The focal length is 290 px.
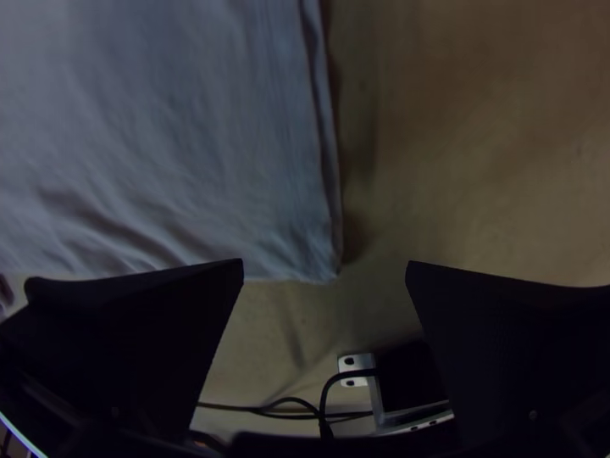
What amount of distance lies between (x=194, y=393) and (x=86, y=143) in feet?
0.46

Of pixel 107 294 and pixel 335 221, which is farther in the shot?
pixel 335 221

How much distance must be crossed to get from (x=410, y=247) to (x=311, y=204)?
6.1 centimetres

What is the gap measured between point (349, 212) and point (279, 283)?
0.06m

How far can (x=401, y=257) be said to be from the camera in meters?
0.16

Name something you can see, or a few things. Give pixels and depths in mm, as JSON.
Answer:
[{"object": "cloth", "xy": [285, 230], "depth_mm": 147}]

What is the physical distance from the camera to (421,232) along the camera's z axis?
14.8cm

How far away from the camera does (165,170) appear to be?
0.13 m

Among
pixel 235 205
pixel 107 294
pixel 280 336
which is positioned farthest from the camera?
pixel 280 336

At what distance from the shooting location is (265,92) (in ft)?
0.37

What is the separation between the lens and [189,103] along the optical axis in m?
0.12

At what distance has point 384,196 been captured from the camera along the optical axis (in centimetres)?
13.7

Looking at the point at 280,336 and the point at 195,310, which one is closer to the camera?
the point at 195,310

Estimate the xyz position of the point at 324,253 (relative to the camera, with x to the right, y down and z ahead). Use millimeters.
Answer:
(10, 13, 151)

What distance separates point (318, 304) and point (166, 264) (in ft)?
0.32

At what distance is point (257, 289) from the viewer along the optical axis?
0.17m

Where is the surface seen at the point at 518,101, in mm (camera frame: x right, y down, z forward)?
(107, -61, 106)

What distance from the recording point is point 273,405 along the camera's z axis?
26.3 centimetres
